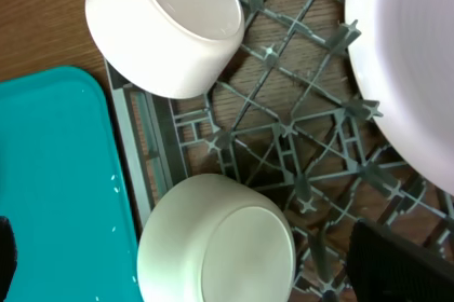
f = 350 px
Relative to the gripper, the white cup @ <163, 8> is on the left.
The gripper is, relative to the plate @ <437, 2> in this image, on the left.
